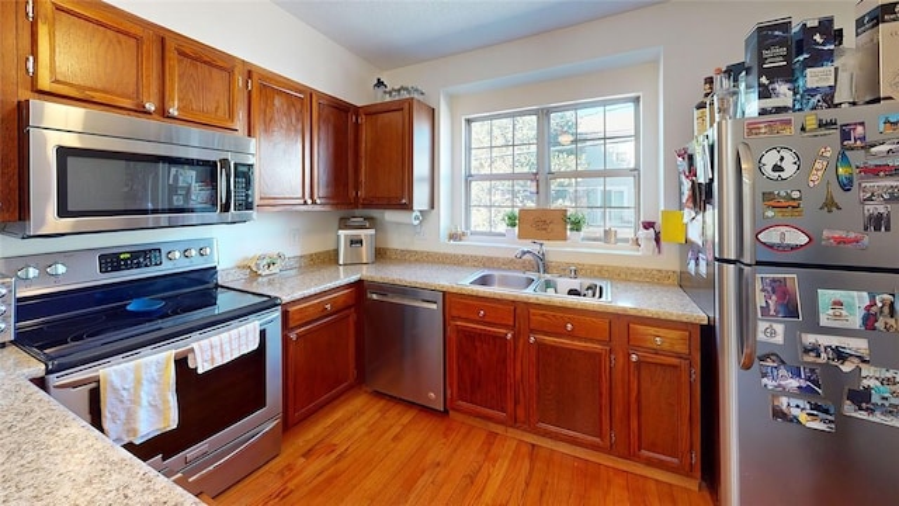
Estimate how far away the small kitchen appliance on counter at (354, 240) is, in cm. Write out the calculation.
Endpoints: (356, 216), (356, 264)
Real size ≈ 37.6 cm
Apparent size = 264 - 216 = 48 px
Focal length ≈ 370 px
Distance = focal length × real size / apparent size = 370 × 37.6 / 48 = 289.8 cm
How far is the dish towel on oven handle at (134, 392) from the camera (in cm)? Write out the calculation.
Endpoints: (139, 358), (139, 444)
Real size ≈ 29.9 cm
Apparent size = 444 - 358 = 86 px
Distance = focal length × real size / apparent size = 370 × 29.9 / 86 = 128.6 cm
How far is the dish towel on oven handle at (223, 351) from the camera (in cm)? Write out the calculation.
Endpoints: (187, 362), (260, 332)
Real size ≈ 33.0 cm
Apparent size = √((260 - 187)² + (362 - 332)²) = 79 px
Distance = focal length × real size / apparent size = 370 × 33.0 / 79 = 154.6 cm
